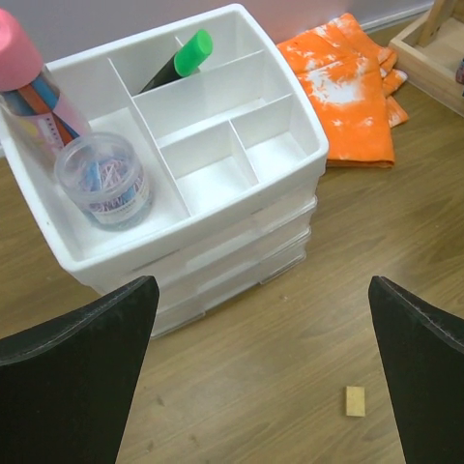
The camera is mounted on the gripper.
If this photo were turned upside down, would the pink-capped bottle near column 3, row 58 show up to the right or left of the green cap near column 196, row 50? right
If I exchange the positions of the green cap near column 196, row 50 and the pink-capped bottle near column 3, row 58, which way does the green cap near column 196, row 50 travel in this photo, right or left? left
